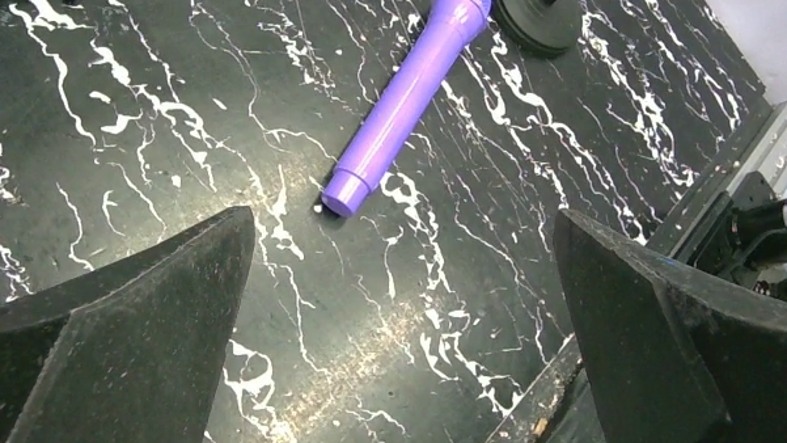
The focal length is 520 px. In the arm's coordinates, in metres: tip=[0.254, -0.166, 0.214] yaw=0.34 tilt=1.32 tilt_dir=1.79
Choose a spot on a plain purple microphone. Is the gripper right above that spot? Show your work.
Plain purple microphone: pixel (461, 8)
Where the gripper would land: (259, 305)
Offset right in the picture: about 0.120 m
Offset up in the picture: about 0.233 m
Picture right, in the arm's axes = (cos(yaw), sin(yaw)) = (cos(0.34), sin(0.34)) = (0.943, 0.333)
Picture up, in the arm's axes = (-sin(yaw), cos(yaw)) = (-0.333, 0.943)
Move = offset right * picture right + offset up * picture up = 0.120 * (0.943, 0.333) + 0.233 * (-0.333, 0.943) = (0.036, 0.260) m
Goal = tip + move = (0.254, -0.166) + (0.036, 0.260) = (0.290, 0.094) m
Length of the move = sqrt(0.036^2 + 0.260^2) = 0.262 m
Lined up (within 0.02 m)? 0.262 >= 0.02, so no
